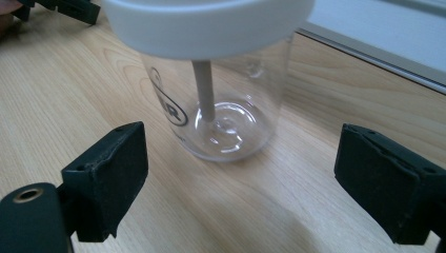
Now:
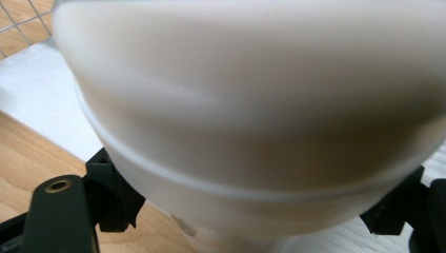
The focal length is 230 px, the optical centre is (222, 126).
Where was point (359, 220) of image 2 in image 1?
out of view
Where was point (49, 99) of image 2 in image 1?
out of view
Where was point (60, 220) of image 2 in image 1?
on the gripper
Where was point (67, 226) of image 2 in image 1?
on the gripper
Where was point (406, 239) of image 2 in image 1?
out of view
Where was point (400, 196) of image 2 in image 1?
out of view
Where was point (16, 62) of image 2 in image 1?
out of view
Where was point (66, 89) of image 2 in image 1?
out of view
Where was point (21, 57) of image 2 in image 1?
out of view
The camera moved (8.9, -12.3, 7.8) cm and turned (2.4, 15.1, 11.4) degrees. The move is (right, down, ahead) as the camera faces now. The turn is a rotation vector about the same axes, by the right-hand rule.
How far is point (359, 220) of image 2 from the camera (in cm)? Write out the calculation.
Same point in image 1: out of view, so can't triangulate
Depth ≈ 12.9 cm
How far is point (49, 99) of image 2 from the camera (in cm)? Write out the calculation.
Same point in image 1: out of view, so can't triangulate
Depth ≈ 19.4 cm
